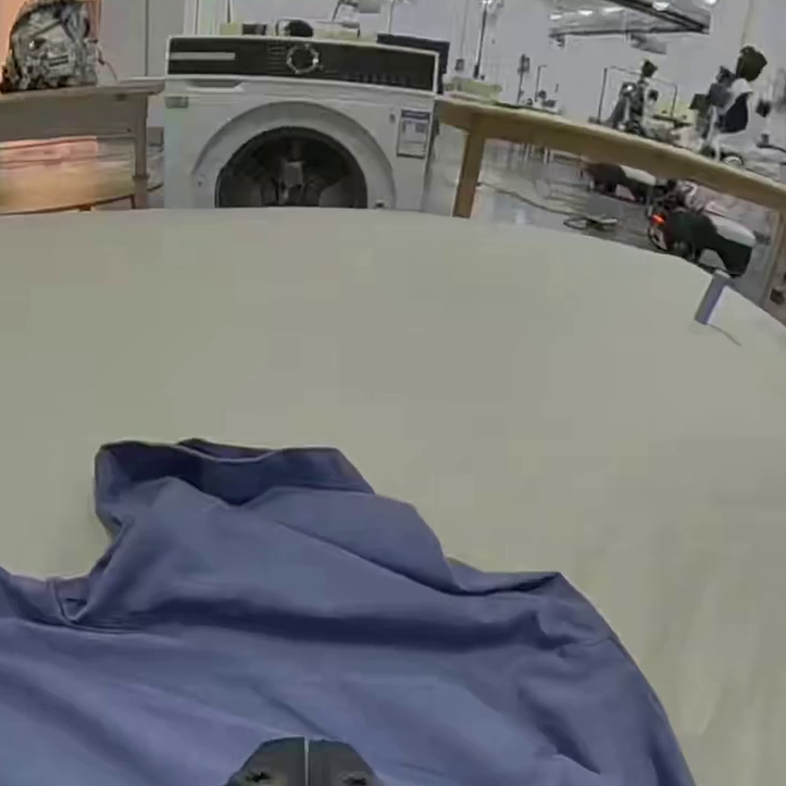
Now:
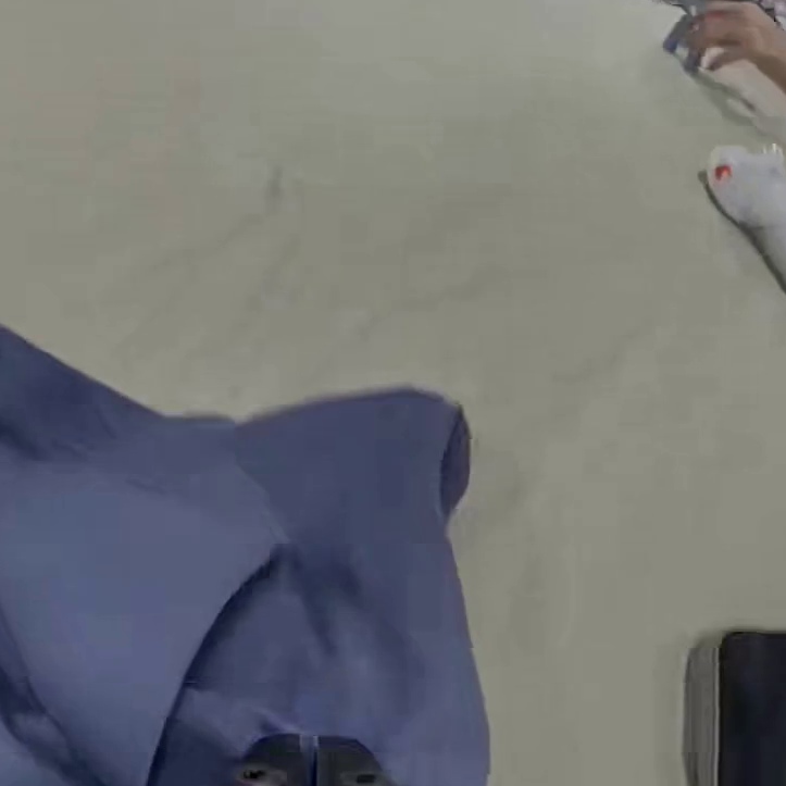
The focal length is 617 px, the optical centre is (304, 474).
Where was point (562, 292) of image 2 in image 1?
[776, 700]
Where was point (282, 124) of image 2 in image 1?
[445, 514]
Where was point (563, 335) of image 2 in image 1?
out of view
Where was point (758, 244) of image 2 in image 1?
out of view
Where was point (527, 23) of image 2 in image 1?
[585, 318]
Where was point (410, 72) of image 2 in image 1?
[530, 415]
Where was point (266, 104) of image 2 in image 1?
[416, 482]
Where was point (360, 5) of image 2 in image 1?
[432, 316]
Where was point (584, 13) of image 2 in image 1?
[617, 290]
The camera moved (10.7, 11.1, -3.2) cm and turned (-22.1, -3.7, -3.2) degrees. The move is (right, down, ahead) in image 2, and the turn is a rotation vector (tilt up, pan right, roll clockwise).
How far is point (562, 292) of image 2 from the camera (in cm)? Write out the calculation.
In image 1: (776, 700)
Lens distortion: too large to triangulate
Depth by eye ≈ 25.6 cm
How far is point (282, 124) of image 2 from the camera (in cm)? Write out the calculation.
In image 1: (445, 514)
Lens distortion: too large to triangulate
Depth by eye ≈ 32.2 cm
